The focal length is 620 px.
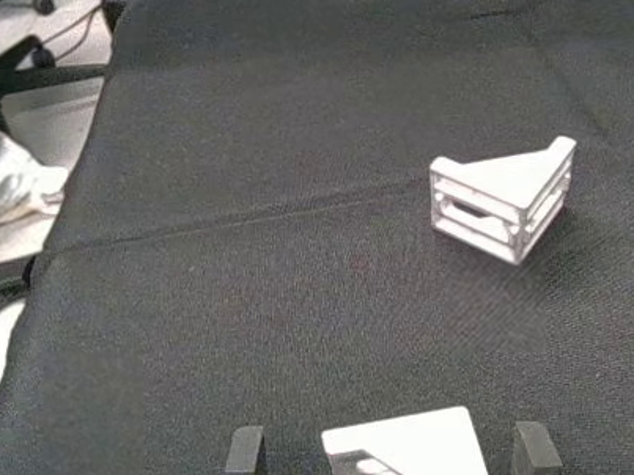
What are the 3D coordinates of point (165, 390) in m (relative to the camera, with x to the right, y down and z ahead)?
(-0.053, 0.054, 0.223)

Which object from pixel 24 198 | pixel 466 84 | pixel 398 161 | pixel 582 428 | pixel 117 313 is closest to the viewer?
pixel 582 428

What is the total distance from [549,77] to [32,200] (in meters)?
1.28

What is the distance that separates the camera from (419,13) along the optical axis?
1.202ft

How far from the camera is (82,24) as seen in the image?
1953 millimetres

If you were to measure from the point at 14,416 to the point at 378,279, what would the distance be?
14.1 centimetres

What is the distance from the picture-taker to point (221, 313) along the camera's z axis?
24.1cm

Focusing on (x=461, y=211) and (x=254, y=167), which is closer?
(x=461, y=211)

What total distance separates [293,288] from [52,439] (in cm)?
10.0

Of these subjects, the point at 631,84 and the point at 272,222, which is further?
the point at 631,84

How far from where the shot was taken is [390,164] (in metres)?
0.28

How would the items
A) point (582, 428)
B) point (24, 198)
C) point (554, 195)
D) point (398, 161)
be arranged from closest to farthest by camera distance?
point (582, 428) → point (554, 195) → point (398, 161) → point (24, 198)

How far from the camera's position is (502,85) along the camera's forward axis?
0.31 metres

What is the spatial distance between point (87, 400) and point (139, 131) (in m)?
0.15

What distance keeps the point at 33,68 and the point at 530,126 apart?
1627 mm

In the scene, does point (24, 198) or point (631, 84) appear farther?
point (24, 198)

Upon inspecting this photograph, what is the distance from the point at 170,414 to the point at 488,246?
131mm

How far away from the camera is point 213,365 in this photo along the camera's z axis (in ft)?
0.74

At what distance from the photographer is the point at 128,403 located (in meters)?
0.22

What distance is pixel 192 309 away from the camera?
0.25 metres

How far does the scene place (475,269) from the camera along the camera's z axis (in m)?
0.24

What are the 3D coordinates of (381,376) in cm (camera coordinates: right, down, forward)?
(2.2, 4.8, 21.2)

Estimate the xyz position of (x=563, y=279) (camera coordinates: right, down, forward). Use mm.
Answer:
(91, 15, 226)
